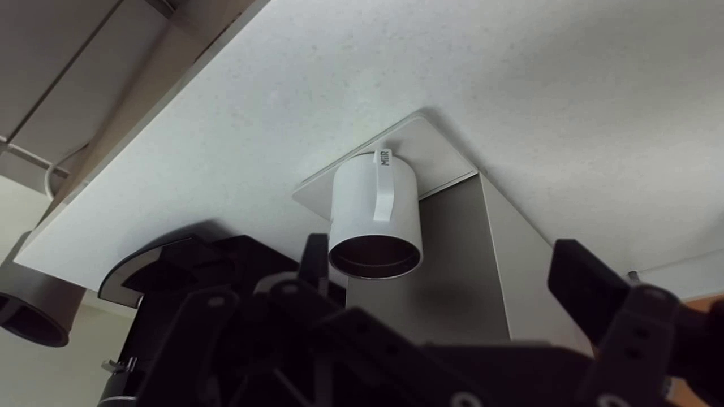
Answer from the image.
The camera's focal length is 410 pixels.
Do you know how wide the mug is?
Maybe 8.0 centimetres.
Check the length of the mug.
That's around 12.6 centimetres.
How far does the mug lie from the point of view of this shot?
36.4 centimetres.
